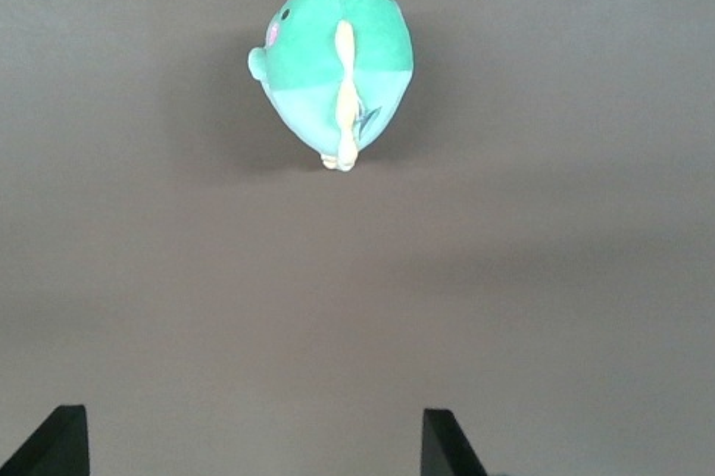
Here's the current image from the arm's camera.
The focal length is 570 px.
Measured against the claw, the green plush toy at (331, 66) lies right.
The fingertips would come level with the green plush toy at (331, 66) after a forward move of 219 millimeters.
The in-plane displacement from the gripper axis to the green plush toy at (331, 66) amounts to 35 millimeters right and 131 millimeters up.
